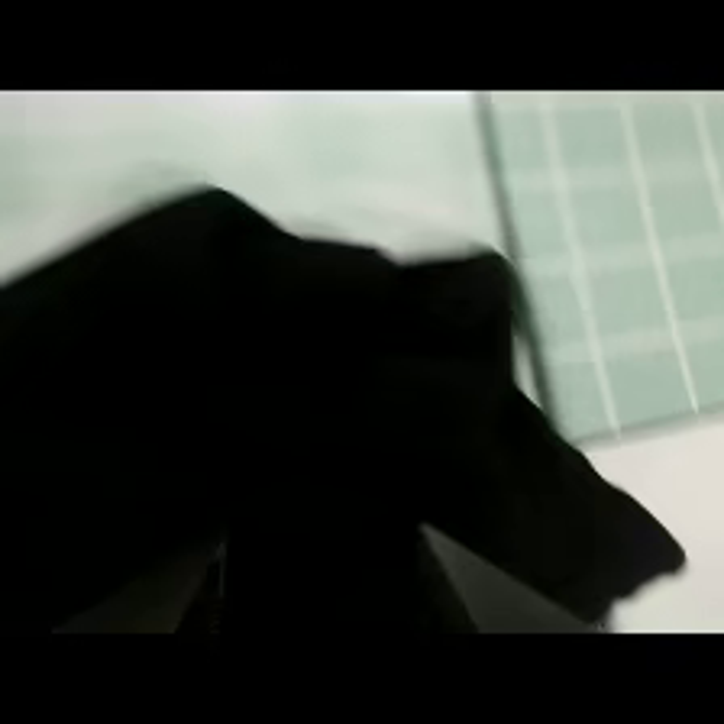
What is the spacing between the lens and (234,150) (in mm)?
370

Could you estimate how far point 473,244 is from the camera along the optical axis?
39.4 cm

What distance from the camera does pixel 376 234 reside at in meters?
0.380

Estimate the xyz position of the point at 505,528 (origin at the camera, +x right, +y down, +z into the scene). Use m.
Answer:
(0.092, 0.061, 0.357)

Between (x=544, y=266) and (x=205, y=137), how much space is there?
0.629 ft

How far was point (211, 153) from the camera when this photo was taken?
367mm

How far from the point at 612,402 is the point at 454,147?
16.3 centimetres

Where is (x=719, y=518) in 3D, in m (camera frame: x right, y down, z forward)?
(0.217, 0.063, 0.400)

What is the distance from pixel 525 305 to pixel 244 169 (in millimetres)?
164

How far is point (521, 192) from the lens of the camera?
1.343 feet

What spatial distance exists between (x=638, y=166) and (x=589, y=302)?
0.096 m

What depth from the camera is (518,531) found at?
35.8 cm

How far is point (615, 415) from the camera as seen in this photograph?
396 millimetres

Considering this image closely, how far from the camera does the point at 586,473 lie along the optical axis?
1.239ft

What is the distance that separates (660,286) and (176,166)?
275mm

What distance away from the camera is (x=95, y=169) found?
350mm

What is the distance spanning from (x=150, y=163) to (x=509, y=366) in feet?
0.667

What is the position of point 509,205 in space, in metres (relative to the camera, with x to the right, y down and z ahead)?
(0.107, -0.108, 0.406)
